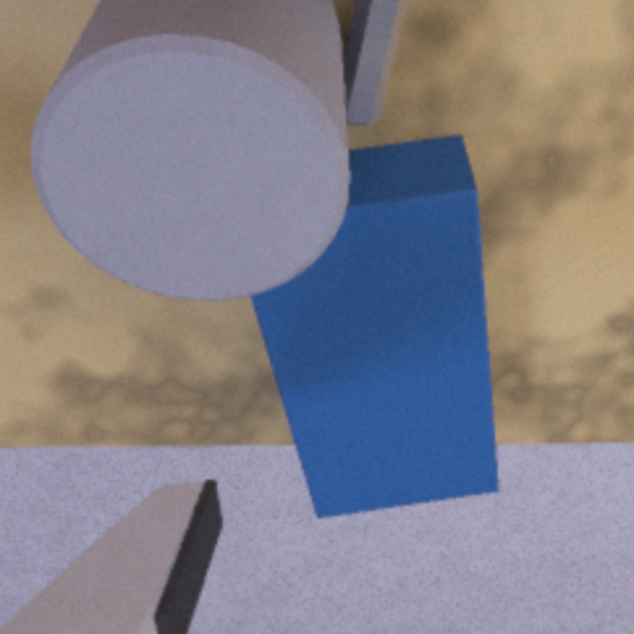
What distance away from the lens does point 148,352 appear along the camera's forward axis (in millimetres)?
185

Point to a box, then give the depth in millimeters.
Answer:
(391,339), 156 millimeters

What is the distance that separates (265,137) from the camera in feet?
0.333

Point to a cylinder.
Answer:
(200, 119)

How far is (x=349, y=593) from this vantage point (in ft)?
5.257

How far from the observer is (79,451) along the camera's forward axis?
133.5 centimetres

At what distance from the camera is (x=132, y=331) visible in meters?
0.182

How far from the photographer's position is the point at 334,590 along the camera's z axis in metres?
1.595
